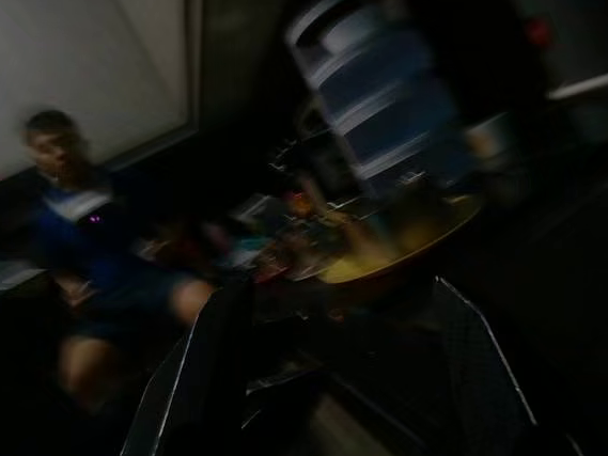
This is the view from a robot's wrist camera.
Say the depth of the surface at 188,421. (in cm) It's roughly 6.5 cm from the lens.
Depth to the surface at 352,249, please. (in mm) Its depth is about 529 mm.
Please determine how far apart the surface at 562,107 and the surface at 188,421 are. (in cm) Best guess: 58.7 cm.
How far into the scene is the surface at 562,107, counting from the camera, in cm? The surface at 562,107 sits about 51.8 cm away.
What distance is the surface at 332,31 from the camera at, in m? Looks like 0.804 m.
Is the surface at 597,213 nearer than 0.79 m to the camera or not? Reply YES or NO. YES
